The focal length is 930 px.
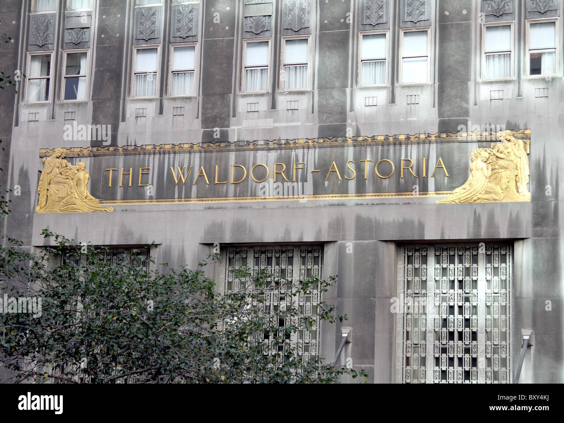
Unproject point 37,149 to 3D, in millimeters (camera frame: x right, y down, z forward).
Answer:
(-8345, -2105, 31764)

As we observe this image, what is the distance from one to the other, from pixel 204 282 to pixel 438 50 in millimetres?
11785

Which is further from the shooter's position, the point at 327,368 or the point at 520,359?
the point at 520,359

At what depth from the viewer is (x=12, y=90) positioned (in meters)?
32.2

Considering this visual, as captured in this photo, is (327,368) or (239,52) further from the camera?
(239,52)

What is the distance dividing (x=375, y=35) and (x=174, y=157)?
7.64 metres

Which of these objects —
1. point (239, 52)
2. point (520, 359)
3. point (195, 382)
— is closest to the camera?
point (195, 382)

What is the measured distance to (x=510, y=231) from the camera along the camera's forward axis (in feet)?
90.0

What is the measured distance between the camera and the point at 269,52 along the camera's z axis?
30.7 metres

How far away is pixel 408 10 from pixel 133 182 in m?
10.5

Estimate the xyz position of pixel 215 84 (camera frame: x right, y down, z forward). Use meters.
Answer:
(-2.20, -4.18, 30.69)

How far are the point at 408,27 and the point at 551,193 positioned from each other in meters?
7.01

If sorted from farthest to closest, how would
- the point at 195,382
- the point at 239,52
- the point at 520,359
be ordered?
1. the point at 239,52
2. the point at 520,359
3. the point at 195,382

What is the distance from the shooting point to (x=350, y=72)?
29.8 metres

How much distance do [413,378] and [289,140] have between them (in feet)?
27.4

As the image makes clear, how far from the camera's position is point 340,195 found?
2897 cm

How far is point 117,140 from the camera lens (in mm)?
31087

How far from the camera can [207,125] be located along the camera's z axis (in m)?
30.4

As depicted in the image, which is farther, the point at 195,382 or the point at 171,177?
the point at 171,177

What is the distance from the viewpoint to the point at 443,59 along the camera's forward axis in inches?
1149

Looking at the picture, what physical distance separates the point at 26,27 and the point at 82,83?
2.99 meters

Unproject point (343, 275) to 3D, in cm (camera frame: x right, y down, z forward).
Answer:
(186, 197, 2842)

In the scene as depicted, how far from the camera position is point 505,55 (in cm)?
2896
